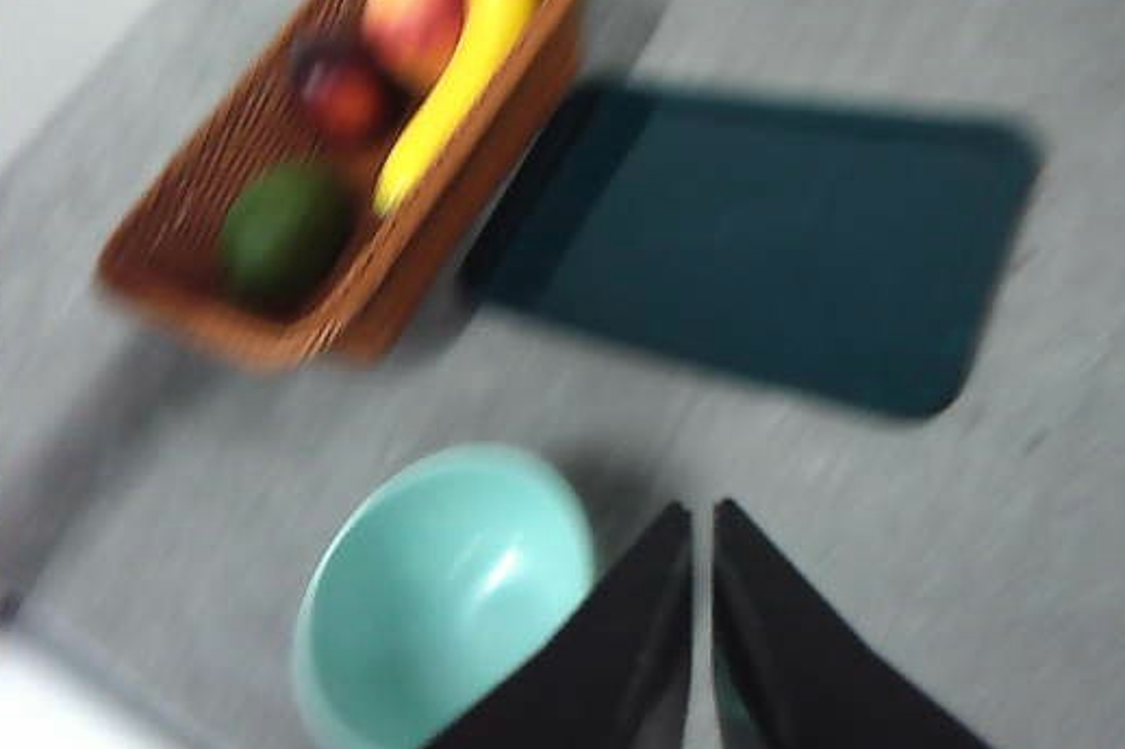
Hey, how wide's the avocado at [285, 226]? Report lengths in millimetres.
80 millimetres
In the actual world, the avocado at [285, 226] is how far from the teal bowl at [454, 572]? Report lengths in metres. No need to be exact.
0.22 metres
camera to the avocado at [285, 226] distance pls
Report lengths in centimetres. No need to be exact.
52 centimetres
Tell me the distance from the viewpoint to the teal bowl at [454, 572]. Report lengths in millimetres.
417 millimetres
